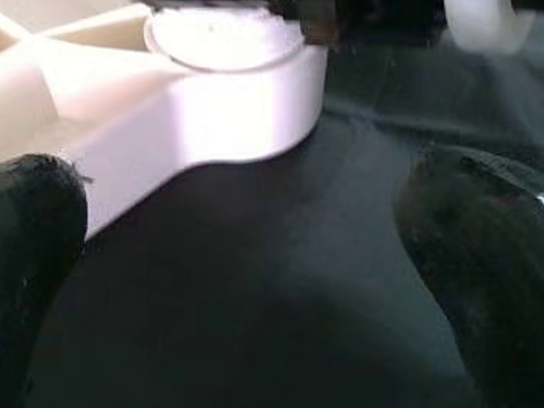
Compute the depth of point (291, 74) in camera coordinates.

Around 17.2 cm.

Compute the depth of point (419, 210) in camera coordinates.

Around 9.6 cm.

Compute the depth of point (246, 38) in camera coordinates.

Around 15.3 cm.

